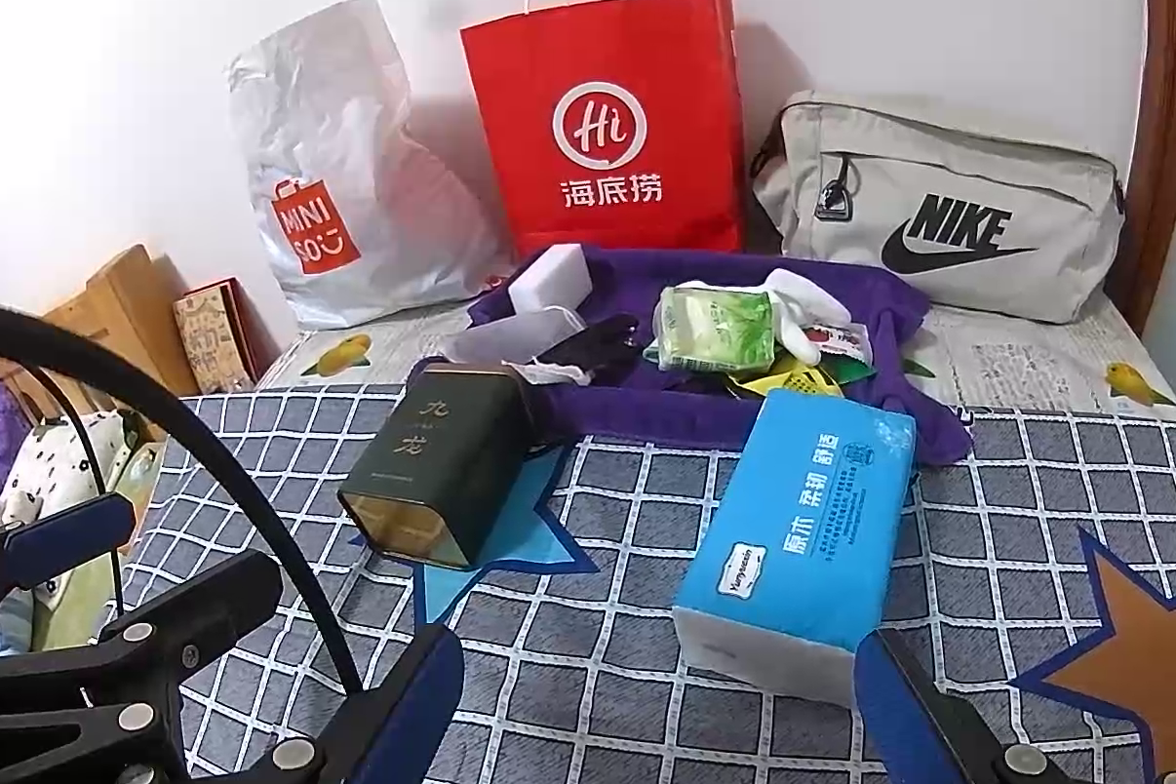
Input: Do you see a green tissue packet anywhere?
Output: yes
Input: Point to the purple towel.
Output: column 648, row 408
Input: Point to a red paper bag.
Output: column 609, row 115
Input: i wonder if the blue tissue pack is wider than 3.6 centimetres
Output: yes
